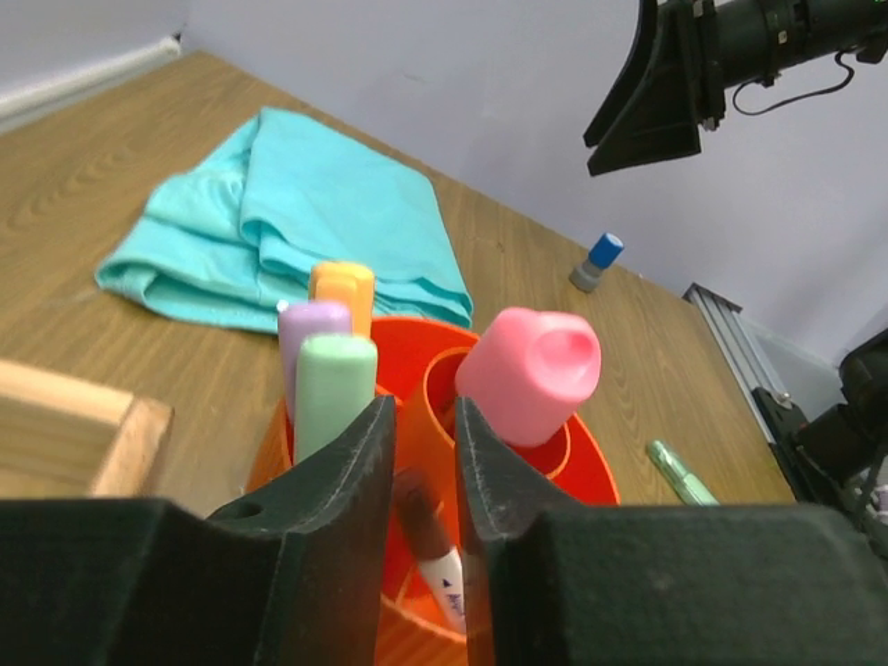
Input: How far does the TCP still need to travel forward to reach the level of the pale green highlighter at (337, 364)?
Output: About 1.4 centimetres.
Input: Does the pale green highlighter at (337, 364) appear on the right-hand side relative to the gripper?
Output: No.
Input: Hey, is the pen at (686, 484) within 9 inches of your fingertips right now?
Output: No.
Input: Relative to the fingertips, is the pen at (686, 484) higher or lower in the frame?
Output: Lower.
